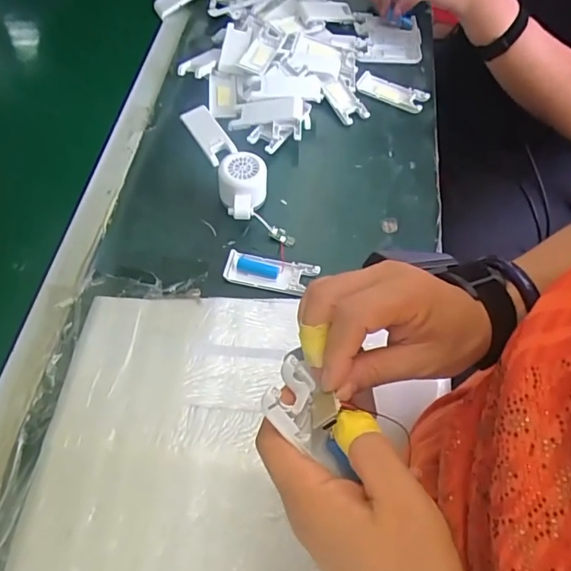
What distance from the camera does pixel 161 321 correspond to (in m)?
0.530

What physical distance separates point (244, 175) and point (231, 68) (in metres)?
0.226

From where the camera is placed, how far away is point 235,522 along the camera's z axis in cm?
43.2

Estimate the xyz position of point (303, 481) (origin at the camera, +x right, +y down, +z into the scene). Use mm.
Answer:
(8, 93, 235)

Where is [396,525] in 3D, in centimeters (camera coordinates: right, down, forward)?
(4.8, 10.4, 21.5)

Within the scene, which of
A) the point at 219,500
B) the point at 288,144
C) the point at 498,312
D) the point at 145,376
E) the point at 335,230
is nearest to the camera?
the point at 498,312

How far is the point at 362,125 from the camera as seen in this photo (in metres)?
0.706

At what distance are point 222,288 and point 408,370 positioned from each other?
31.4 cm

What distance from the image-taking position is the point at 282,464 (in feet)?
0.802

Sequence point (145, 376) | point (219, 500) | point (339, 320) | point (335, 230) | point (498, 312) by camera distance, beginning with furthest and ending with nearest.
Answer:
point (335, 230), point (145, 376), point (219, 500), point (498, 312), point (339, 320)

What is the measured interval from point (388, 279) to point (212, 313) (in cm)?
29.6

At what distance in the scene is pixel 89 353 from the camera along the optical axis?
504mm

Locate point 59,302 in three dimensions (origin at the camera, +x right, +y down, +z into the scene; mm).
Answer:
(-244, 18, 535)

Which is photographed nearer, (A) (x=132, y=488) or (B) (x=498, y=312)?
(B) (x=498, y=312)

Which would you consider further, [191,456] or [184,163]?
[184,163]

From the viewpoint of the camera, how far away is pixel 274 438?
9.98 inches

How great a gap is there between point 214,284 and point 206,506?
23.0 cm

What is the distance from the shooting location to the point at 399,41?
80.3cm

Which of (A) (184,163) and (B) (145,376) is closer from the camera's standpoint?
(B) (145,376)

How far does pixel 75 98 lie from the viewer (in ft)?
5.097

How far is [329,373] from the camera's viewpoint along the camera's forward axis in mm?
260

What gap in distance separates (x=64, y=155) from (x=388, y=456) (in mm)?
1671

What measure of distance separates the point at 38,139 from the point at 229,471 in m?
1.469
